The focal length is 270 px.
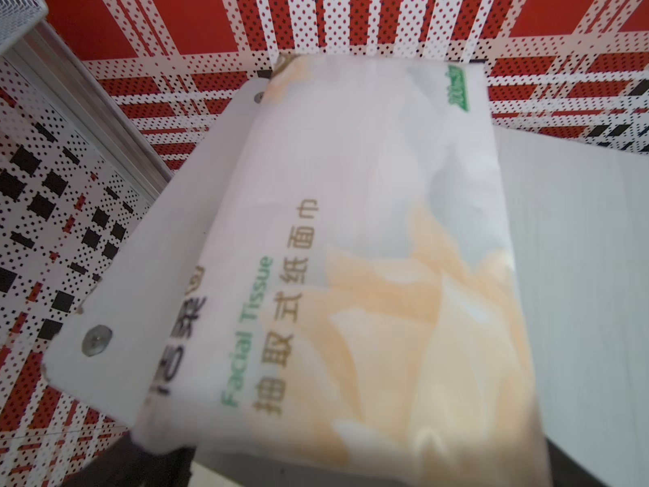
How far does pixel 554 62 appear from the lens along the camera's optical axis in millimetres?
313

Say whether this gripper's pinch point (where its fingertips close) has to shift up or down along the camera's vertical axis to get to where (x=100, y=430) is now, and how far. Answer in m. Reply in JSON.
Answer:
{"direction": "down", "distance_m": 0.187}

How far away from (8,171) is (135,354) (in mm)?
303

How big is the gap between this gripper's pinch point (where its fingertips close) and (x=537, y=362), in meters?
0.083

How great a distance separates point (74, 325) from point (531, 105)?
0.507 metres

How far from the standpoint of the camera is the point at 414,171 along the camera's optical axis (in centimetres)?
8.3

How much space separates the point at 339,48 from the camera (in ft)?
0.995

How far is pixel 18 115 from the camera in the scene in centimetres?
28.3

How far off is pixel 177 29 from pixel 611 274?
397mm

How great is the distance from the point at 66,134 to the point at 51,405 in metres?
0.294

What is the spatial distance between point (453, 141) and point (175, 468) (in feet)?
0.377

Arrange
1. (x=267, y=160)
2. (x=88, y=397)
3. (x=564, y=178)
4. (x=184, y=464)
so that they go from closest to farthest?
(x=184, y=464)
(x=267, y=160)
(x=88, y=397)
(x=564, y=178)

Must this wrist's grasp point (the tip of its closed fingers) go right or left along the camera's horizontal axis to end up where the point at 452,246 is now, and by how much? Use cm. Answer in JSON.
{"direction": "right", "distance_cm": 3.1}

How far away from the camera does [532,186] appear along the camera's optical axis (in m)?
0.145

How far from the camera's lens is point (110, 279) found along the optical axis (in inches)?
5.20

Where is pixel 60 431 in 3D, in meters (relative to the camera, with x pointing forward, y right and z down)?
(0.328, -0.307, 0.205)

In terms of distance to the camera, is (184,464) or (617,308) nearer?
(184,464)

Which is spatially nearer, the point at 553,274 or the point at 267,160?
the point at 267,160

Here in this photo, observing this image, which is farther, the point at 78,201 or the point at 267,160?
the point at 78,201

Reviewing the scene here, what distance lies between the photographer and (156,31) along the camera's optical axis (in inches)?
11.29

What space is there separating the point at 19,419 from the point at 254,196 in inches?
15.60

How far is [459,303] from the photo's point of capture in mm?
62

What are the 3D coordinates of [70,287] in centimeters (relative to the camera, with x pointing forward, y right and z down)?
(33.8, -30.7, 4.9)

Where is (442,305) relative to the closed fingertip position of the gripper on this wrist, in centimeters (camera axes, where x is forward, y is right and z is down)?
(-3.4, 2.5, -3.6)

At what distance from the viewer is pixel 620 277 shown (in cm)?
12.0

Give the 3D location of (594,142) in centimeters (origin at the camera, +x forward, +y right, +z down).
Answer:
(42.2, 42.9, -15.1)

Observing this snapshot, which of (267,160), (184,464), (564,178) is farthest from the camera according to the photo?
(564,178)
